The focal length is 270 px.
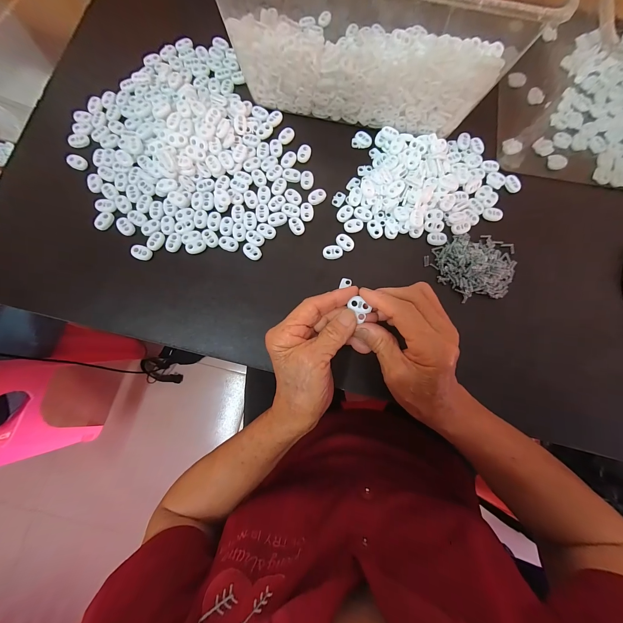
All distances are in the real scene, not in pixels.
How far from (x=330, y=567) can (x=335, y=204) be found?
33.8cm

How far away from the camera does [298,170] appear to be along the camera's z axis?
325 millimetres

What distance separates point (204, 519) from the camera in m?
0.265

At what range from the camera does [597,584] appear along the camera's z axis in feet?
0.610

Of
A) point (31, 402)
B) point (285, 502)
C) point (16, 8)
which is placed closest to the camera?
point (285, 502)

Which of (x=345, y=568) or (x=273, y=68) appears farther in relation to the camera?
(x=273, y=68)

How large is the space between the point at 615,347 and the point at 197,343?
47.1 cm

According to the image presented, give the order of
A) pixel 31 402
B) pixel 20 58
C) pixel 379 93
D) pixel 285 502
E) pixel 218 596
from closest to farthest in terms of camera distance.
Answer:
pixel 218 596, pixel 285 502, pixel 379 93, pixel 20 58, pixel 31 402

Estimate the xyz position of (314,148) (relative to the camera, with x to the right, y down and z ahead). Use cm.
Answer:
(0.4, -20.3, 33.4)

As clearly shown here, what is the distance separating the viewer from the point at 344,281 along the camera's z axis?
1.003ft

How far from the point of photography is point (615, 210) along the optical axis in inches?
13.04

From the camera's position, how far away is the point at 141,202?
31.1 cm

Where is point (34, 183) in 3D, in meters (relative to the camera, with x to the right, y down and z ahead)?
(-0.325, -0.150, 0.314)

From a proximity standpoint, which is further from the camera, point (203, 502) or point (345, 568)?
point (203, 502)

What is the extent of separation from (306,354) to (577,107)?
48.6 centimetres

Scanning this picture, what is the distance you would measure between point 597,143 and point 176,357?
1.170 m

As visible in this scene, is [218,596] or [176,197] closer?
[218,596]

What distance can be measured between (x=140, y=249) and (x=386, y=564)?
0.367m

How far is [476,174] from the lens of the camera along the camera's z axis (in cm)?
32.9

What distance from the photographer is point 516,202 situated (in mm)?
333

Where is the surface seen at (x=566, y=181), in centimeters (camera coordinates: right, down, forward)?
(31.5, -16.1, 33.2)

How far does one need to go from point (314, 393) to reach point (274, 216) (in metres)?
0.207

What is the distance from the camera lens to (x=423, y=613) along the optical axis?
14.7 cm
